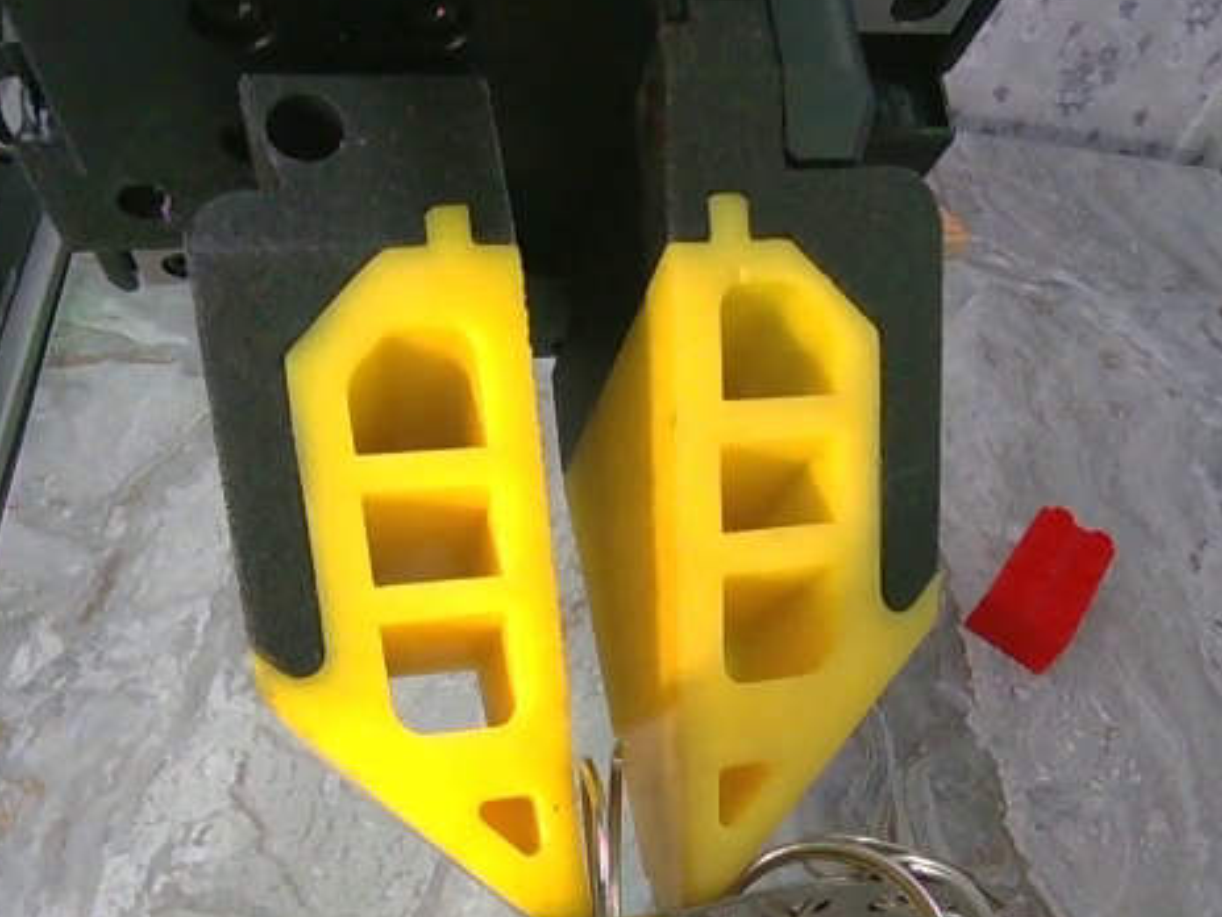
- required jaw opening for the red block located at (1033,604): 3.1 cm
- the red block located at (1033,604) distance from viewpoint: 35.6 cm
